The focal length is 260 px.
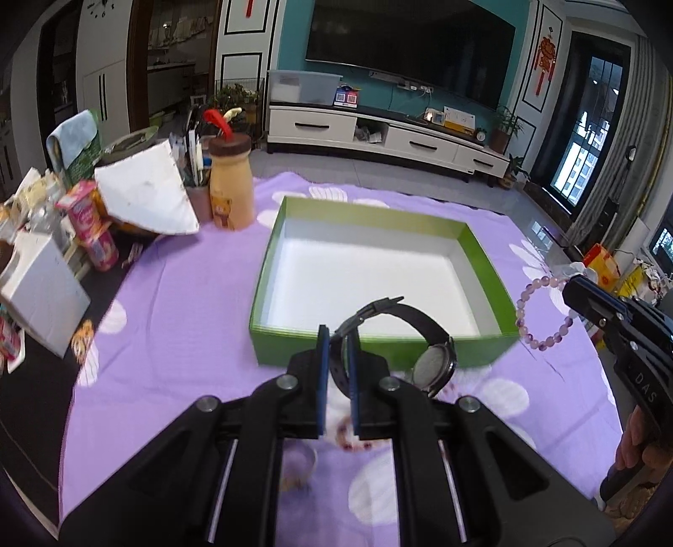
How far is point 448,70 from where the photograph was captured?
1497 millimetres

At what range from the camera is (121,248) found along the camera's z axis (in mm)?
311

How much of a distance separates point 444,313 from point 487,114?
2414mm

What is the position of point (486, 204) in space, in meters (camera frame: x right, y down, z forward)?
(1.212, -0.506, 1.793)

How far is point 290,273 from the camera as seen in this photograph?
1.094 ft

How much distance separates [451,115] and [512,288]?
2.066m

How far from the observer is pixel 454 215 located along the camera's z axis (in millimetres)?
535

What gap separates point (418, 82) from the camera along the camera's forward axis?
1.603m

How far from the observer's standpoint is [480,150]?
1.764 meters

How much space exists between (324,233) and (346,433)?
0.880 ft

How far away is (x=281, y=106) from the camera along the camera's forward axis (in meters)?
1.469

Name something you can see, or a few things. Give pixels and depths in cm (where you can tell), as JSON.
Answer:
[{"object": "green box", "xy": [399, 355], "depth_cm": 22.0}, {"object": "black wristwatch", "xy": [433, 361]}, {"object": "white box", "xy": [37, 290]}]

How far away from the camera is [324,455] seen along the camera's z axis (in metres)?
0.183

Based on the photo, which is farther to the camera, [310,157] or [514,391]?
[310,157]

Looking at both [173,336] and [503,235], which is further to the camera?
[503,235]

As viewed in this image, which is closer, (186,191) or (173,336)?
(173,336)

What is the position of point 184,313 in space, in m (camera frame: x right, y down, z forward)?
(-0.178, 0.055, 0.261)

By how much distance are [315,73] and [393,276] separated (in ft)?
5.337
